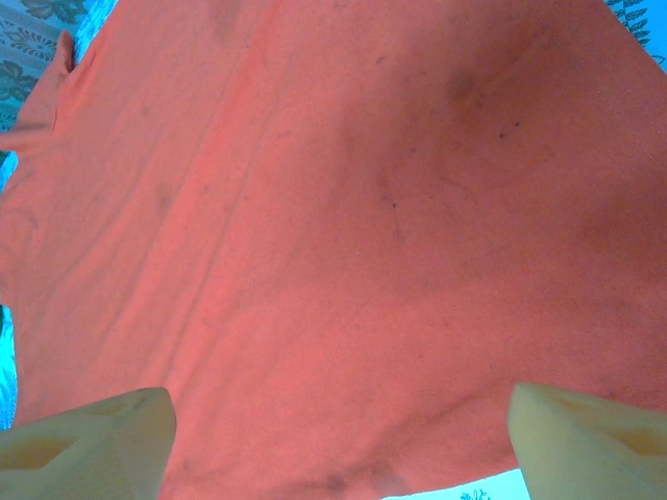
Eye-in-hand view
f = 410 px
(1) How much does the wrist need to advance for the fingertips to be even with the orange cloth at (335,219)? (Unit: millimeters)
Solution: 131 millimeters
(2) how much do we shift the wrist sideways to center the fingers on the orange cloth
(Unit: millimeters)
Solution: Left: 1 millimeter
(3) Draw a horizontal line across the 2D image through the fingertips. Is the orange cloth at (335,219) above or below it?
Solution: Above
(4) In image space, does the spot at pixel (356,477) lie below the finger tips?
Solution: Yes
